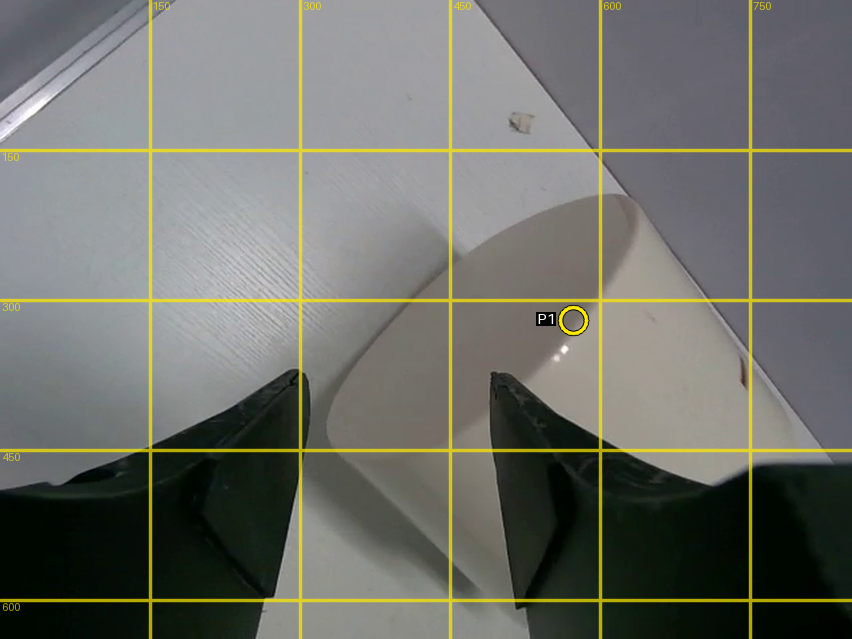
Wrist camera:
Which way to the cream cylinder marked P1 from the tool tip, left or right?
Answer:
Right
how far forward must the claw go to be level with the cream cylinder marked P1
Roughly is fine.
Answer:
Around 3 inches
